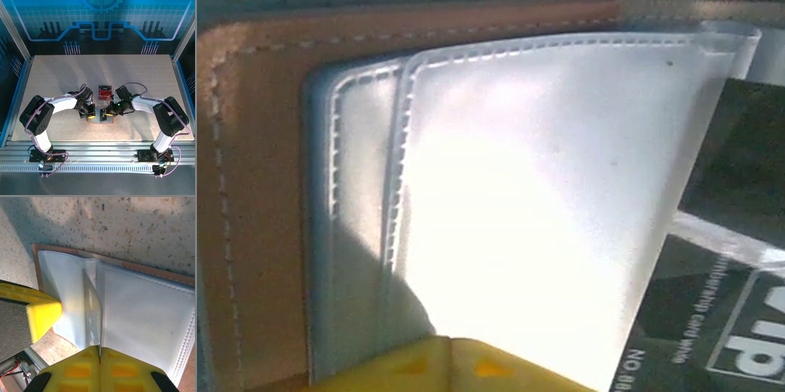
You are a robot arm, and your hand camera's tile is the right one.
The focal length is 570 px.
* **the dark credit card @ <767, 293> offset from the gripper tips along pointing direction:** 1.4 cm.
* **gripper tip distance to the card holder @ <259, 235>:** 4.3 cm.
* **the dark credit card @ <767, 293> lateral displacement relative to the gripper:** 5.8 cm to the right.
